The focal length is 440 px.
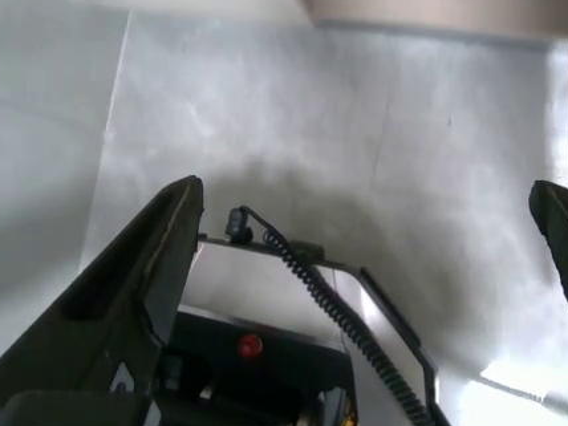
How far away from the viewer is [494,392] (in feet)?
2.262

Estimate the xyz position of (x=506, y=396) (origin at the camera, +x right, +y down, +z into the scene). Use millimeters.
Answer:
(366, 302, 683)

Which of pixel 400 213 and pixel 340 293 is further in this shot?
pixel 400 213

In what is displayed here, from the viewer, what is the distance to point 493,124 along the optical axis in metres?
0.678

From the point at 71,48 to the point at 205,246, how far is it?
1.582ft

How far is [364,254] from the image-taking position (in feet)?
2.483

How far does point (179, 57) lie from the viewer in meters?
0.875

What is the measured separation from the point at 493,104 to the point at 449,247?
248 millimetres

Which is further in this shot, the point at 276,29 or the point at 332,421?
the point at 276,29

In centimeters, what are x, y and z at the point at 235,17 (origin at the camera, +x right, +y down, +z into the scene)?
(-7.6, -31.7, 71.6)

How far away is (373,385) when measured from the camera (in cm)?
51.2

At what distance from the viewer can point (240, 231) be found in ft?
1.974

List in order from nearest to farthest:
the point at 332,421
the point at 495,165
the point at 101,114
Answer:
1. the point at 332,421
2. the point at 495,165
3. the point at 101,114

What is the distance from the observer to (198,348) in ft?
1.942

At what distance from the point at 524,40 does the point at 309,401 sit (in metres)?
0.635

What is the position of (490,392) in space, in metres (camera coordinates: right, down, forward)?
(0.342, 0.297, 0.691)

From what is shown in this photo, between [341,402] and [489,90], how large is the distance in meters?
0.529

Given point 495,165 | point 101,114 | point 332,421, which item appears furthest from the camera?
point 101,114

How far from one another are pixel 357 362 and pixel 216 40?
2.112 ft

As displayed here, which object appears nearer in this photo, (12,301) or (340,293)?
(340,293)

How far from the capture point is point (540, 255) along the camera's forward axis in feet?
2.152

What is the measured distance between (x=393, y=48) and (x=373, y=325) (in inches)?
18.94

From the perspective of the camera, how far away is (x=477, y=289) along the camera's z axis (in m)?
0.694
